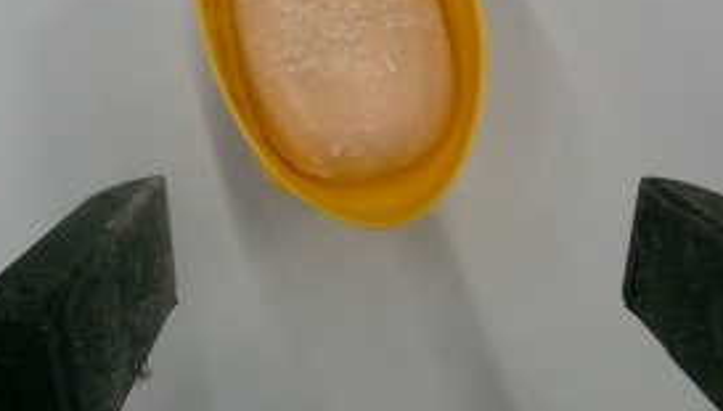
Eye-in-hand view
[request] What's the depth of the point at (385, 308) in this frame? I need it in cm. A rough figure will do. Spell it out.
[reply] eighteen centimetres
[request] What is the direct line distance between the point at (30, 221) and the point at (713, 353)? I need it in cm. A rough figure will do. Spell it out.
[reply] nineteen centimetres
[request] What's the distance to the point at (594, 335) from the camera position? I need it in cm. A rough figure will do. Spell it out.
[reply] seventeen centimetres
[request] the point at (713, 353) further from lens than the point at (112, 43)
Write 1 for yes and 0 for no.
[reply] 0
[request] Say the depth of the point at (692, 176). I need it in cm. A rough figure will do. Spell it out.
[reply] eighteen centimetres
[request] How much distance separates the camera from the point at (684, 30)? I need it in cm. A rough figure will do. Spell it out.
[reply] twenty centimetres
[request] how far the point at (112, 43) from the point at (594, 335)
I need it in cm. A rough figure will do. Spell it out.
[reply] nineteen centimetres
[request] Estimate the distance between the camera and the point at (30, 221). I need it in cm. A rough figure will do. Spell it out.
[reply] nineteen centimetres
